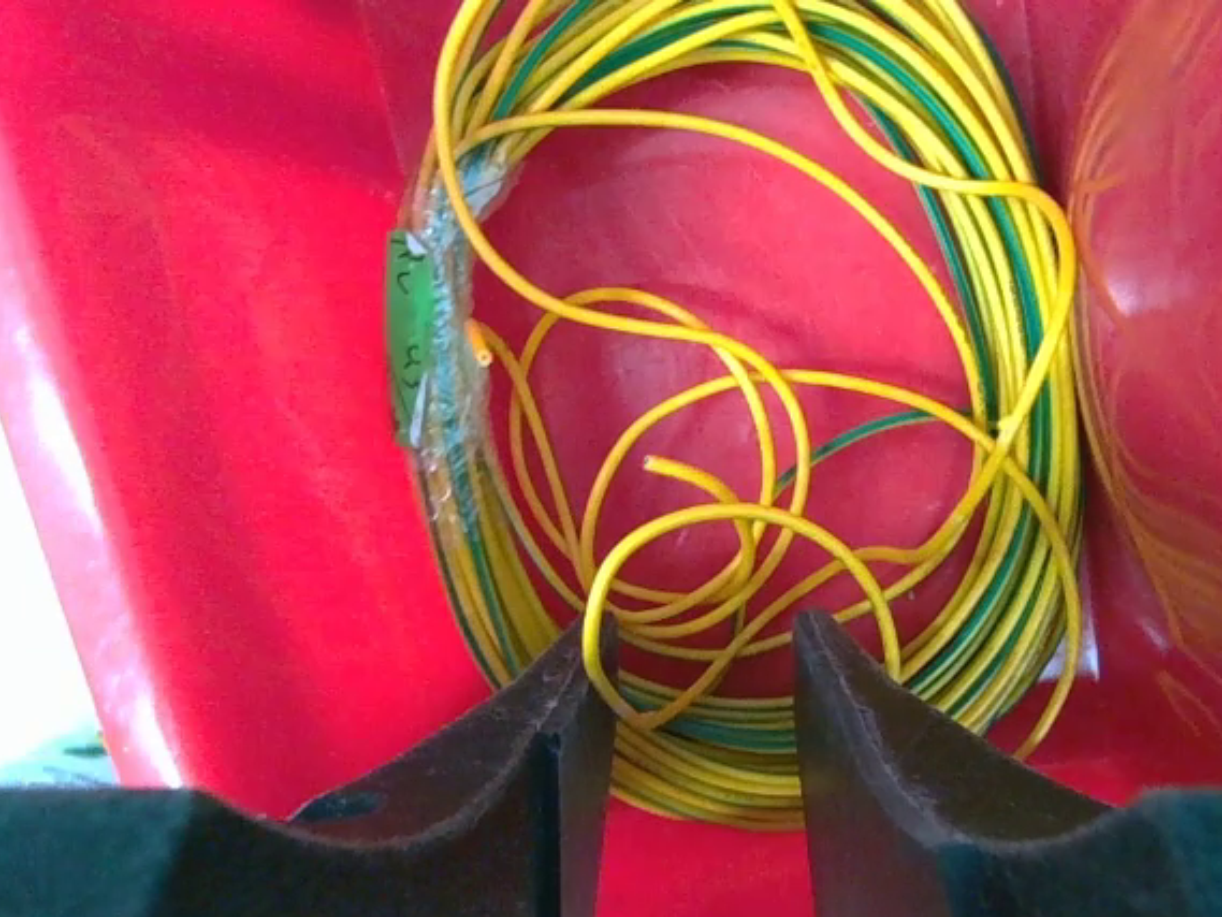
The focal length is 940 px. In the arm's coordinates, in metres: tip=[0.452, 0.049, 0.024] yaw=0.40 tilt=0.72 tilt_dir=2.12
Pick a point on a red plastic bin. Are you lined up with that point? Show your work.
Red plastic bin: pixel (162, 144)
Spot straight below the gripper: (709, 612)
Error right in the picture ≈ -0.070 m
Error up in the picture ≈ 0.071 m
Picture right, in the arm's axes = (cos(yaw), sin(yaw)) = (cos(0.40), sin(0.40)) = (0.921, 0.389)
Picture up, in the arm's axes = (-sin(yaw), cos(yaw)) = (-0.389, 0.921)
Move = error right × picture right + error up × picture up = -0.070 × (0.921, 0.389) + 0.071 × (-0.389, 0.921) = (-0.092, 0.038) m
Target = tip + move = (0.452, 0.049) + (-0.092, 0.038) = (0.360, 0.087) m
Distance to move = √((-0.092)² + 0.038²) = 0.100 m
Lined up (within 0.02 m)? 0.100 ≥ 0.02, so no
